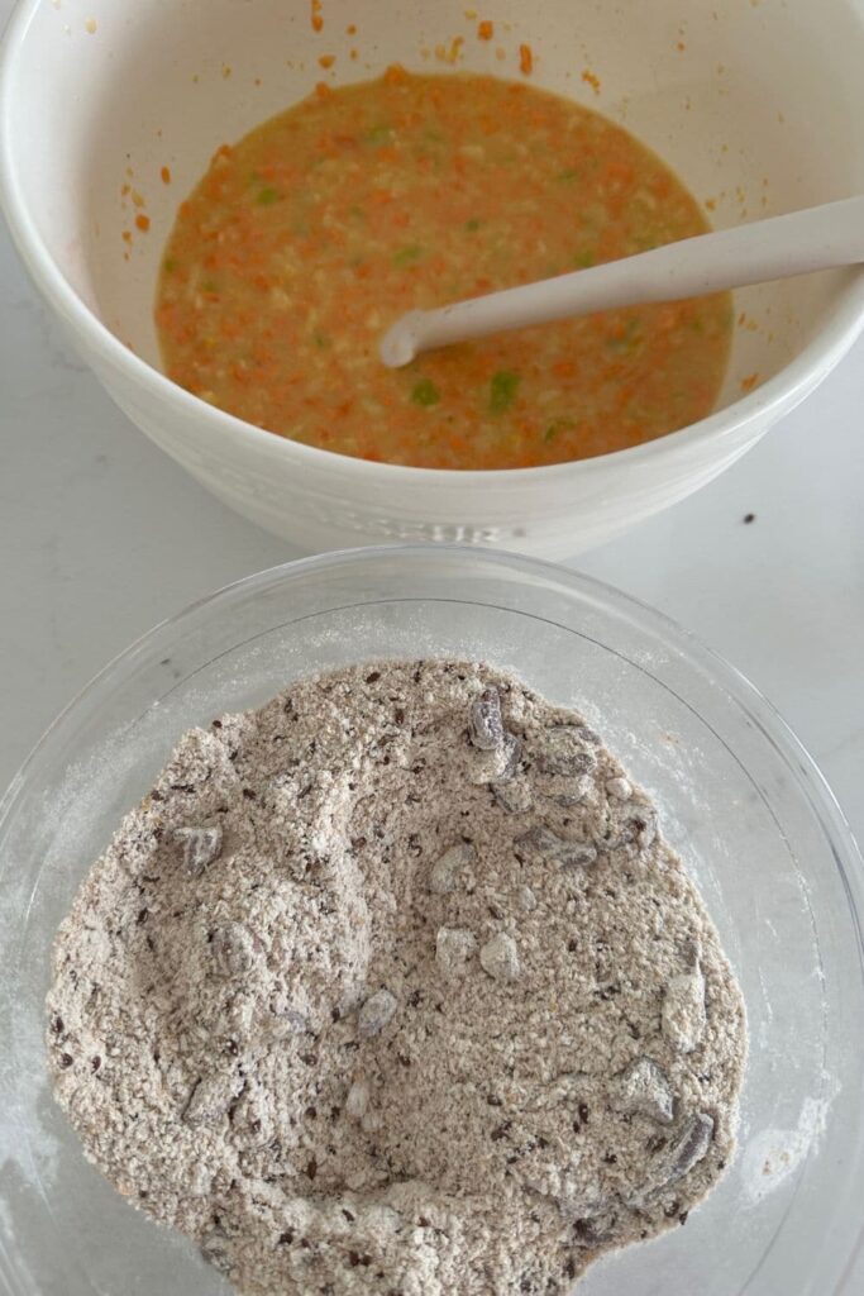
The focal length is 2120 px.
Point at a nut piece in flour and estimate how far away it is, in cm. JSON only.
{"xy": [685, 1011], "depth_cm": 55.0}
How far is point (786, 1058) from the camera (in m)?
0.576
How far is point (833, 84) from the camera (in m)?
0.571
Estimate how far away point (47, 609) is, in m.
0.628
